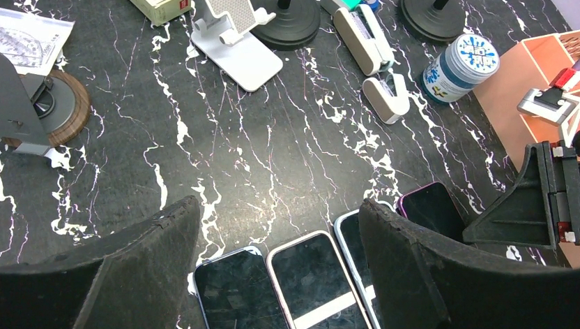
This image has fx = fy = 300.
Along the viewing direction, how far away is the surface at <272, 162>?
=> 35cm
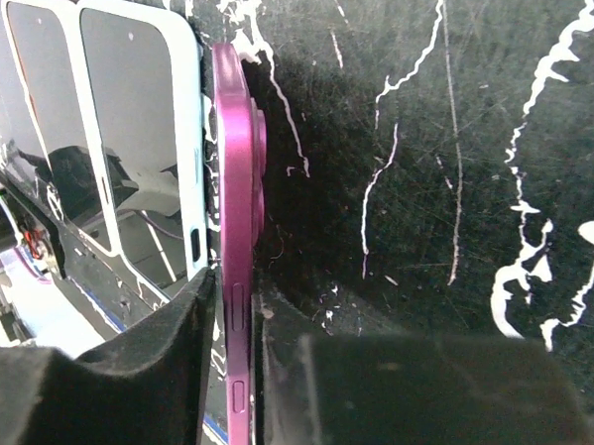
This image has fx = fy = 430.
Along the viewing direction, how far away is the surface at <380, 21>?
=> 11cm
